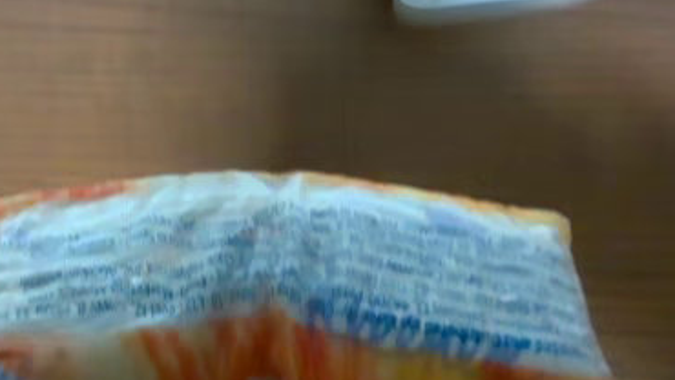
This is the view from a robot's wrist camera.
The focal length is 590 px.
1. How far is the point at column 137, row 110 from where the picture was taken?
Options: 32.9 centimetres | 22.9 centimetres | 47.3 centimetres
22.9 centimetres
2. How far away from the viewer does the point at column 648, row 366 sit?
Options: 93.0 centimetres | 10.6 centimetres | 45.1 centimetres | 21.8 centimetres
21.8 centimetres
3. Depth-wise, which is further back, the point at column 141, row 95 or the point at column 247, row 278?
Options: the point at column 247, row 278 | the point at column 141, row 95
the point at column 141, row 95
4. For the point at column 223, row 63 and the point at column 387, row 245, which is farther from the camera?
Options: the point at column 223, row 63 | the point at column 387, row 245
the point at column 223, row 63
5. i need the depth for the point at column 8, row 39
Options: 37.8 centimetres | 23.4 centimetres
23.4 centimetres
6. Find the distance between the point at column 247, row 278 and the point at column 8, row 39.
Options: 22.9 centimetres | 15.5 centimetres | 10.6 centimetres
22.9 centimetres
